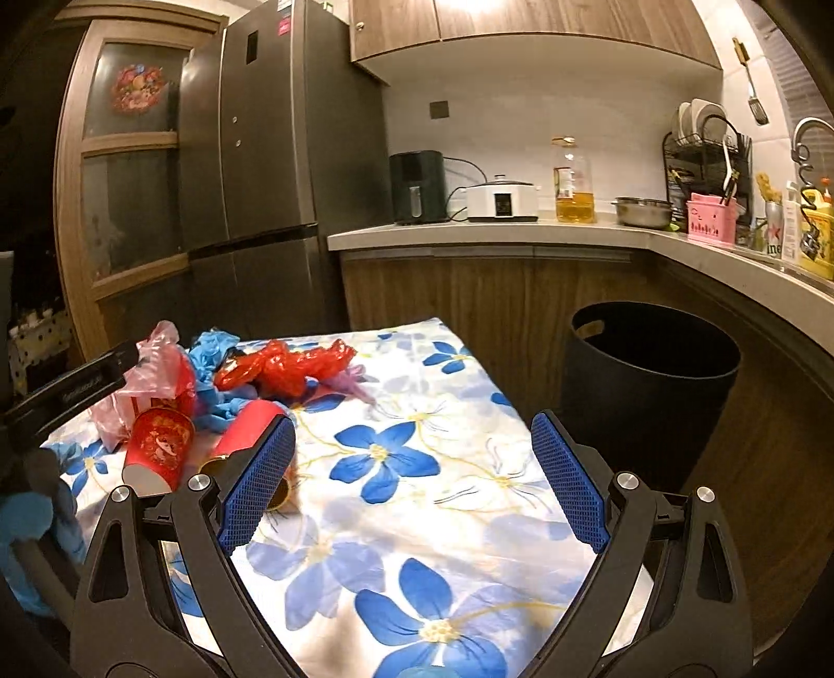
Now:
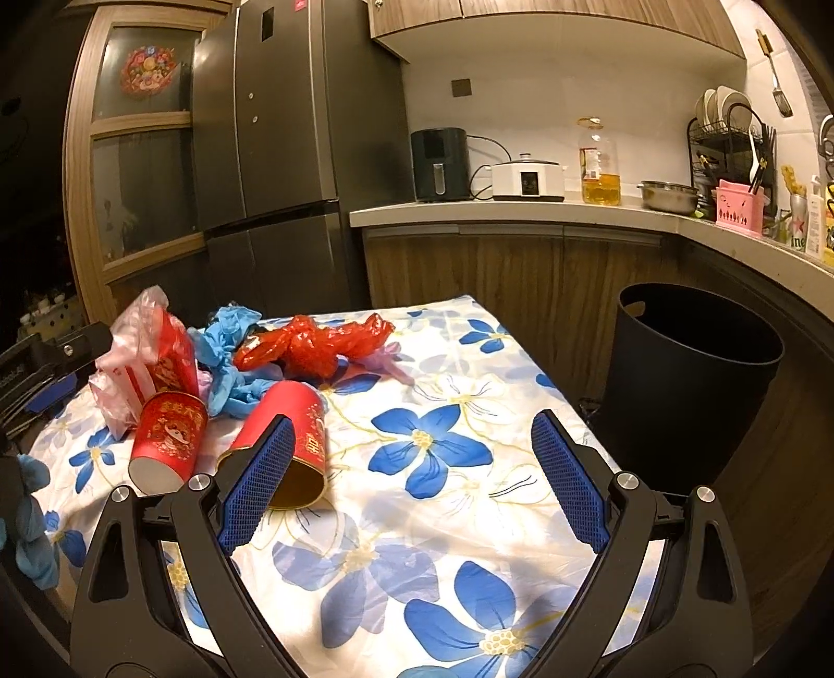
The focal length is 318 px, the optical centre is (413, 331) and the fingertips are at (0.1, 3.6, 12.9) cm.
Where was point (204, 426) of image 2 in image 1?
[189, 440]
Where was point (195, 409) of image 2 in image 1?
[183, 425]
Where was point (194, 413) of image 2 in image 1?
[182, 429]
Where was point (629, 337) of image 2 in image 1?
[578, 358]
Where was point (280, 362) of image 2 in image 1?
[255, 383]
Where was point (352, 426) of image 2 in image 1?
[317, 440]
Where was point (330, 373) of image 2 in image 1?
[300, 393]
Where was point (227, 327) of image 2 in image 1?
[208, 349]
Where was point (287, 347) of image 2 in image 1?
[262, 369]
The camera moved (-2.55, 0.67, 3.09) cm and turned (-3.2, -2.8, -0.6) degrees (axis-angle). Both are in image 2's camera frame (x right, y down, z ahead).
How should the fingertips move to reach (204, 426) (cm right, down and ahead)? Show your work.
Same point in image 1: (189, 440)
Lens distortion: too large to triangulate
Depth by eye ≈ 22.7 cm
Right of the camera ≈ -18.5 cm
Down from the camera ≈ 8.4 cm
From the fingertips = (right, down, depth) - fingertips = (-18.5, 8.4, 22.7) - (0.1, 3.6, 12.9) = (-18.6, 4.8, 9.8) cm
Would the fingertips close on that exact spot? no
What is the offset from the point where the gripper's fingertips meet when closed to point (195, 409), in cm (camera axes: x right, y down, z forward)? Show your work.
Same point in image 1: (183, 425)
Lens distortion: too large to triangulate
Depth by eye ≈ 22.1 cm
Right of the camera ≈ -18.9 cm
Down from the camera ≈ 6.8 cm
From the fingertips = (right, down, depth) - fingertips = (-18.9, 6.8, 22.1) - (0.1, 3.6, 12.9) = (-19.0, 3.2, 9.2) cm
Would the fingertips close on that exact spot? no
